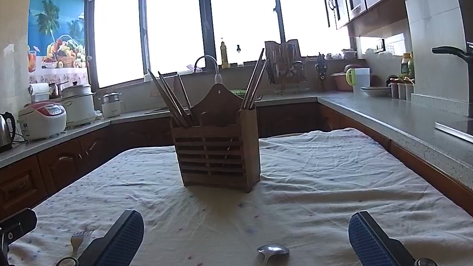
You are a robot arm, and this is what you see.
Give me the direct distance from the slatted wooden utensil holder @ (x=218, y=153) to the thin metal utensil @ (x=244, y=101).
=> approximately 9.4cm
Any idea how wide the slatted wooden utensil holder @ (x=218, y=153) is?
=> approximately 15.0cm
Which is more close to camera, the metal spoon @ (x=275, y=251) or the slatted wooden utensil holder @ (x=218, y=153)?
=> the metal spoon
